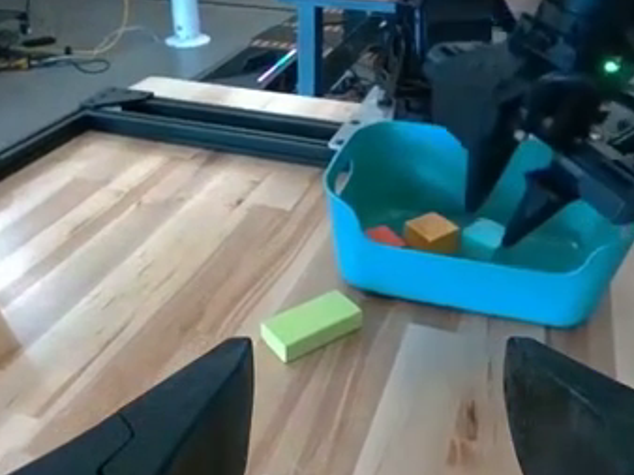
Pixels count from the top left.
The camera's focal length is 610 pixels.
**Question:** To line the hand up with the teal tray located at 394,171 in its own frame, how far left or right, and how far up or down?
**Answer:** right 4.2 centimetres, down 4.7 centimetres

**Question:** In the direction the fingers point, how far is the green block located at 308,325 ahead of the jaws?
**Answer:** around 25.4 centimetres

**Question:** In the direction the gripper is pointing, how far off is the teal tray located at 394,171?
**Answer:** around 40.7 centimetres

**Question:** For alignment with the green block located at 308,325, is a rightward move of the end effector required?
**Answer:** no

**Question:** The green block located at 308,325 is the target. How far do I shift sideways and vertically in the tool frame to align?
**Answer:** left 2.5 centimetres, down 11.5 centimetres

